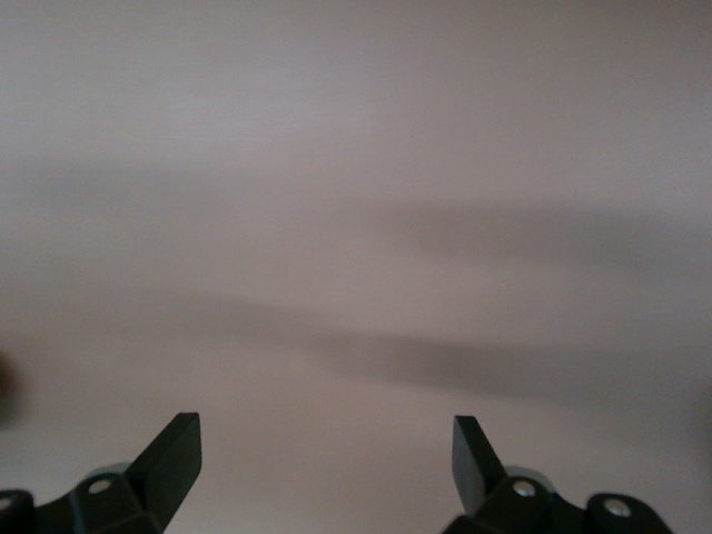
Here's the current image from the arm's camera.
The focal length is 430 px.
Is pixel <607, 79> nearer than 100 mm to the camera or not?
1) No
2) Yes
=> 1
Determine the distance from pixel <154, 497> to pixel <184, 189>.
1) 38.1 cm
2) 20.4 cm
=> 2
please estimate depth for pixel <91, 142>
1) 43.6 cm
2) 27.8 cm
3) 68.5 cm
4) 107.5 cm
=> 2
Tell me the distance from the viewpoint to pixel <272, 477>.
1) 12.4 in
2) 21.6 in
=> 1
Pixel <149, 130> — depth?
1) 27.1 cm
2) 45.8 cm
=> 1
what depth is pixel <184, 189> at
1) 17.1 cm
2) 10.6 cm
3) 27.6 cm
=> 3
